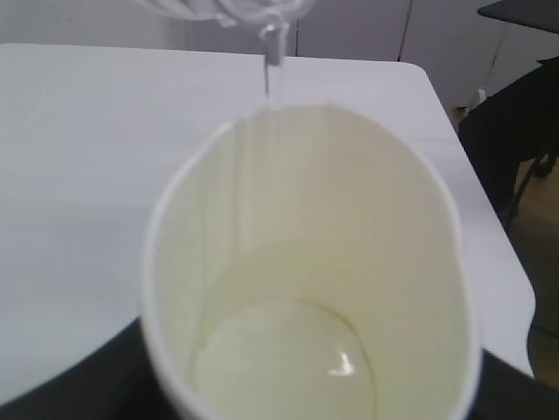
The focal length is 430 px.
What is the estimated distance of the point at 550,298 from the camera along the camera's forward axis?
1.101m

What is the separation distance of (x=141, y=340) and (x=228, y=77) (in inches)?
19.26

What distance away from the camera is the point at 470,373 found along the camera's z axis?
0.073m

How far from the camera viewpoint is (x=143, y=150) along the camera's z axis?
0.411 metres

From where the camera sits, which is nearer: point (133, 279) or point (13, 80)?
point (133, 279)

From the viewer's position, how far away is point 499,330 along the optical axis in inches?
10.76

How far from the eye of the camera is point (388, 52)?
1.701 metres

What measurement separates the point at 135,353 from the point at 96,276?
236 mm

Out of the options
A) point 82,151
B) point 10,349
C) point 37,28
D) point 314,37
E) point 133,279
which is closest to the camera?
point 10,349

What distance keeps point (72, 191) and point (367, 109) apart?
1.032 feet

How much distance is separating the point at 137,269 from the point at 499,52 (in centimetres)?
176.9

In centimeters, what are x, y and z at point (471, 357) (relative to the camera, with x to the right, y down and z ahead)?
(3.5, 2.9, 7.8)

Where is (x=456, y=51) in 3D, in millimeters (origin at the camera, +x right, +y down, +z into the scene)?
(685, -559, 1678)

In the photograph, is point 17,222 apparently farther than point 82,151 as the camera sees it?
No

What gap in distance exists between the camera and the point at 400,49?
1688 millimetres

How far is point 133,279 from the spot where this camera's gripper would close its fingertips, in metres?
0.201

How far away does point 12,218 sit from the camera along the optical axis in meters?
0.334

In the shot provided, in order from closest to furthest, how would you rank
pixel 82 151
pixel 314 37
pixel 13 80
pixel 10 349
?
pixel 10 349 < pixel 82 151 < pixel 13 80 < pixel 314 37

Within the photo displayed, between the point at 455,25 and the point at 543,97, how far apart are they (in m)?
0.883

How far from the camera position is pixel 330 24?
165.6 cm

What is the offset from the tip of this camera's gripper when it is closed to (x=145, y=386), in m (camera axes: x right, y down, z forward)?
(-0.024, 0.000, -0.049)

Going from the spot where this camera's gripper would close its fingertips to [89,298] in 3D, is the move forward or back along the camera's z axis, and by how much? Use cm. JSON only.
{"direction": "forward", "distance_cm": 15.9}

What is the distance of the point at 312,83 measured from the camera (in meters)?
0.537

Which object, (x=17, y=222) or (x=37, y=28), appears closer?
(x=17, y=222)

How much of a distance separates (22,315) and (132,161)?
16.7 centimetres

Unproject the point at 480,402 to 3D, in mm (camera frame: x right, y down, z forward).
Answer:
(30, 30, 64)

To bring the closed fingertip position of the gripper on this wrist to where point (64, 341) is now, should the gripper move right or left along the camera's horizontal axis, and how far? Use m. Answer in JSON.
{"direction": "left", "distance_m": 0.129}
